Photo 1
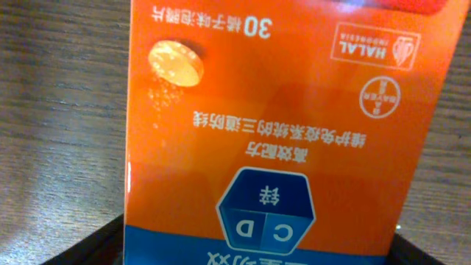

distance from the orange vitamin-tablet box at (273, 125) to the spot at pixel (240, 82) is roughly 1 centimetre
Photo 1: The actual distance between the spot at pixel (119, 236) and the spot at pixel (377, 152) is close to 7 centimetres.
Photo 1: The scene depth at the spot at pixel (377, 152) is 5 centimetres.
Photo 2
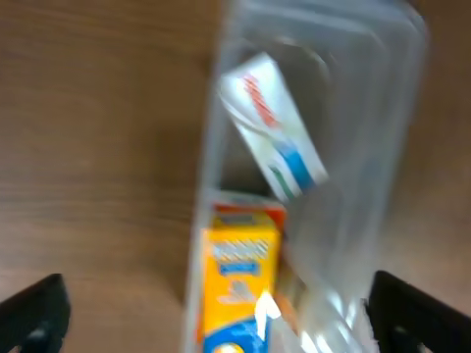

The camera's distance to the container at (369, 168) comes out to 34 centimetres.
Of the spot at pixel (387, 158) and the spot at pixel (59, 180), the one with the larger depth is the spot at pixel (387, 158).
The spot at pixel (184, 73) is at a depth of 28 centimetres.
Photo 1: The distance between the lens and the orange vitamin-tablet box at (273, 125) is 5 centimetres.
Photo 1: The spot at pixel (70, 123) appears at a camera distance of 9 centimetres.
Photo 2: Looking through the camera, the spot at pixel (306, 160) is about 29 centimetres away.
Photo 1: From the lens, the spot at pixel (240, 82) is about 5 centimetres away.
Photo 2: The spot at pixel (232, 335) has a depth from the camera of 26 centimetres.
